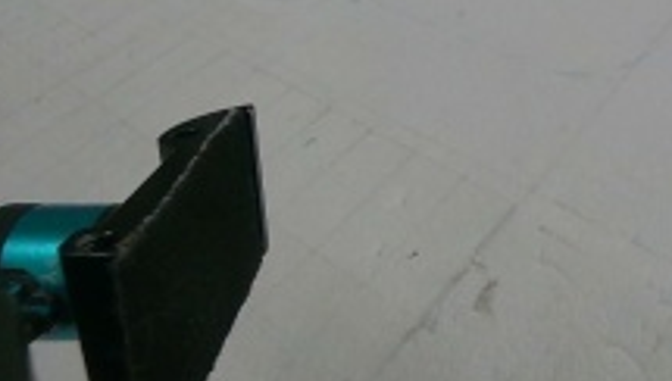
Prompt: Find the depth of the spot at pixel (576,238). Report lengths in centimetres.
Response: About 18.8 centimeters

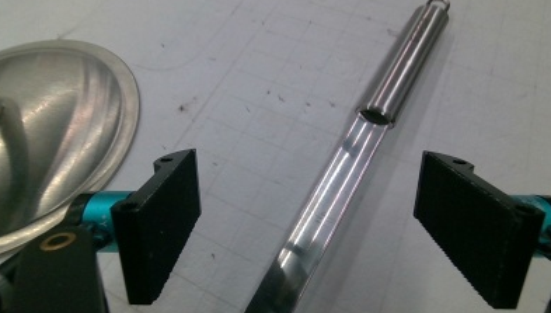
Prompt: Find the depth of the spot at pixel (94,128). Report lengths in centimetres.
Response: About 17.1 centimeters

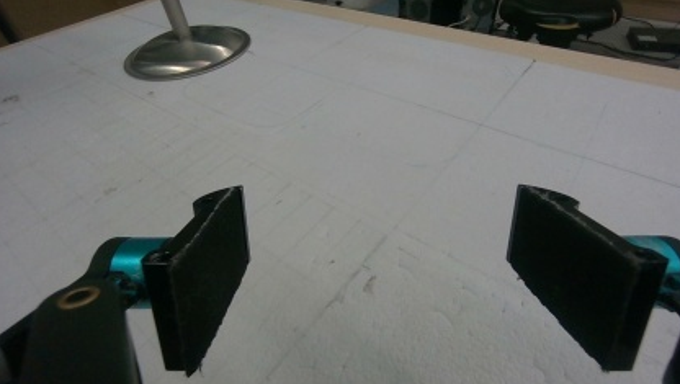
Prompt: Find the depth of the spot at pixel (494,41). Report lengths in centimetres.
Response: About 37.2 centimeters

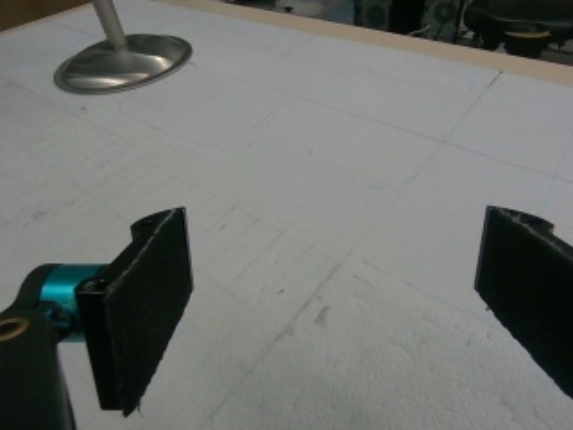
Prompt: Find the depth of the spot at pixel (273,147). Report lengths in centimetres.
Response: About 28.5 centimeters

